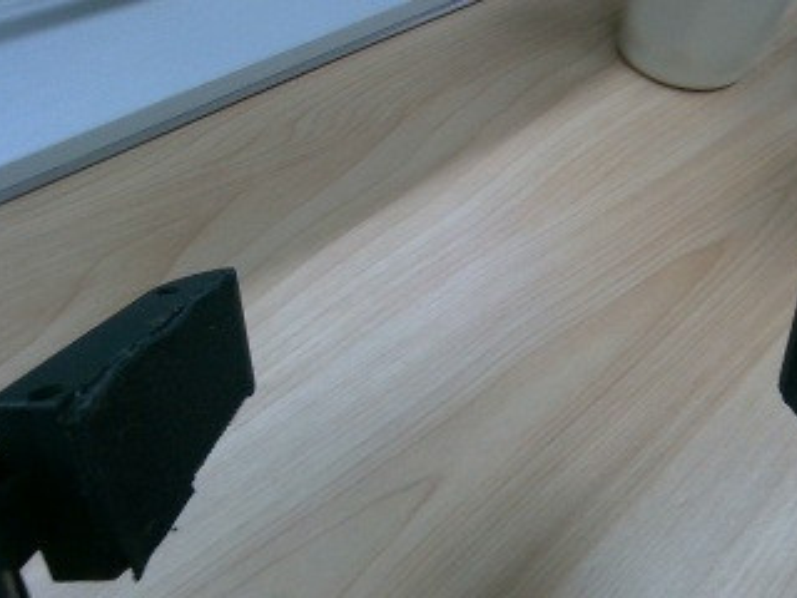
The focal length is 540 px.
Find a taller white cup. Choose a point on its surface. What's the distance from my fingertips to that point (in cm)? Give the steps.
Where the fingertips would meet: pixel (526, 309), depth ≈ 11.2 cm
Taller white cup: pixel (688, 41), depth ≈ 25.4 cm
Ahead = object depth − fingertip depth = 25.4 − 11.2 = 14.2 cm
Right of the fingertips ≈ 8.9 cm
Down from the fingertips ≈ -12.4 cm
Total distance = √(ahead² + right² + down²) = √(14.2² + 8.9² + (-12.4)²) = 20.8 cm
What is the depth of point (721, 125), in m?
0.262
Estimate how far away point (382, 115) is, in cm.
24.7
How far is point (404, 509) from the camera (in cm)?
15.3
